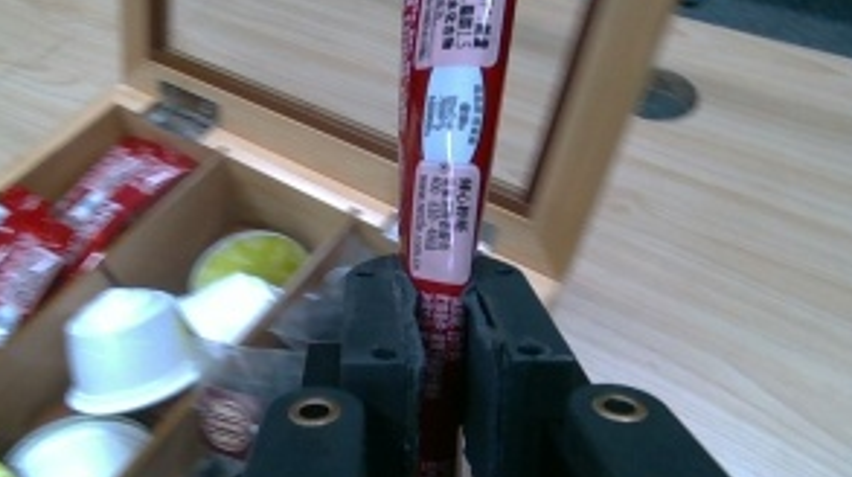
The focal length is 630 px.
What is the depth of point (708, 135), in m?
0.35
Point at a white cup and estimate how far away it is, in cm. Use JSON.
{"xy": [132, 350], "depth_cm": 21.7}
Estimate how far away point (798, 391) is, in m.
0.26
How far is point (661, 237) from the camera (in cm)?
31.6
